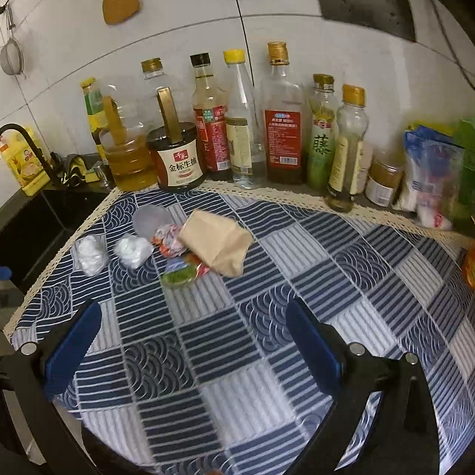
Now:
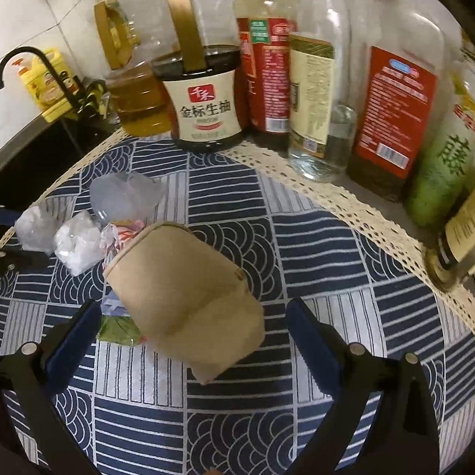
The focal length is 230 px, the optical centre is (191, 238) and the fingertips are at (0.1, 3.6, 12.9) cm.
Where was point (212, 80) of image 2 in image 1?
[186, 147]
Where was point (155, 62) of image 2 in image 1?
[149, 139]
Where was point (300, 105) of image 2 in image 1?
[235, 151]
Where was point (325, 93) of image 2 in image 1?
[246, 142]
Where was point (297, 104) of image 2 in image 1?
[233, 151]
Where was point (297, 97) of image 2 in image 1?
[233, 147]
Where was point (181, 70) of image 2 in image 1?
[168, 143]
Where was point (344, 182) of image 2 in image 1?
[267, 184]
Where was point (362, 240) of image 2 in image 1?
[285, 206]
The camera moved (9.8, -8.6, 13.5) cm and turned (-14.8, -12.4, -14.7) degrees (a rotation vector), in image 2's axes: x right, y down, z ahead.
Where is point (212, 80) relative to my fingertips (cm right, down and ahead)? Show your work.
Match in image 1: (186, 147)
Lens distortion: noticeable, but triangulation still works here
With the camera's turn undone = (186, 147) rotated by (14.8, 12.4, 14.7) degrees = (276, 74)
Disparity in x = 276 - 212 = 64 px
Pixels from centre = 276 - 191 = 85 px
Depth = (focal length * move right - pixels from centre * move ahead) / disparity = (230 * 9.8 - 85 * 13.5) / 64 = (2254 - 1147.5) / 64 = 1106.5 / 64 = 17.3 cm
Right of the camera ~ 1.8 cm
Down from the camera ~ -14.5 cm
Offset = (right, down, depth) - fingertips = (1.8, -14.5, 17.3) - (0.1, 3.6, 12.9) = (1.7, -18.1, 4.4) cm
If I closed now, would that point be between the fingertips? no
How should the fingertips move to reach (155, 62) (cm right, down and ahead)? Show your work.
Match in image 1: (149, 139)
Lens distortion: too large to triangulate
Depth ~ 19.6 cm
Right of the camera ~ -4.0 cm
Down from the camera ~ -19.6 cm
Offset = (right, down, depth) - fingertips = (-4.0, -19.6, 19.6) - (0.1, 3.6, 12.9) = (-4.1, -23.2, 6.7) cm
If I closed now, would that point be between the fingertips? no
